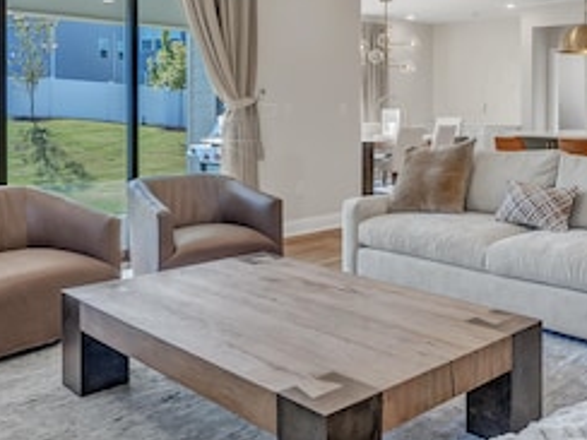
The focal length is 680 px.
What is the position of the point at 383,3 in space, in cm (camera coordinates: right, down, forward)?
(125, -302, 911)

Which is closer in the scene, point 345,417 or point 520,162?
point 345,417

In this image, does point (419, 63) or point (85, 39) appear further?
point (419, 63)

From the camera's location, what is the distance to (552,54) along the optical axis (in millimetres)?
9599

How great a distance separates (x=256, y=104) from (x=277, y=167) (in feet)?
2.01

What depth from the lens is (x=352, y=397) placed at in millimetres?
1836

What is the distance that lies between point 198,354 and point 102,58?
370 centimetres

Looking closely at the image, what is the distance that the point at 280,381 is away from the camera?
6.49ft

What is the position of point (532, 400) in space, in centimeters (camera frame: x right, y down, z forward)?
(81, 60, 230)

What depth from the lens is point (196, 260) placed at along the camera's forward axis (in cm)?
387

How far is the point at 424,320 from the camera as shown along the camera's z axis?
2.37 m

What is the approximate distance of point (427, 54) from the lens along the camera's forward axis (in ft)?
37.3

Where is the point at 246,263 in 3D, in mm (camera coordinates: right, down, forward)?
(-195, 183, 3303)

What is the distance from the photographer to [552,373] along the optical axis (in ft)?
9.45

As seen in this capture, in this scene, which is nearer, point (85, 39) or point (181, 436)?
point (181, 436)

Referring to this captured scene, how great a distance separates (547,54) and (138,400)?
8592 millimetres

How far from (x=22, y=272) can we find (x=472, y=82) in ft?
29.5

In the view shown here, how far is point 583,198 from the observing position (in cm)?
361

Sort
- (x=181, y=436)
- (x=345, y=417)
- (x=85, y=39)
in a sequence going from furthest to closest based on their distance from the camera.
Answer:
(x=85, y=39) → (x=181, y=436) → (x=345, y=417)

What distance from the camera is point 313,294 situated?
109 inches

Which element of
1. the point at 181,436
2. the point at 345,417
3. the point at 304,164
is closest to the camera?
the point at 345,417

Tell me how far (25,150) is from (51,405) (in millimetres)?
2582

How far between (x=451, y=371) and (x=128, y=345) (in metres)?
1.14
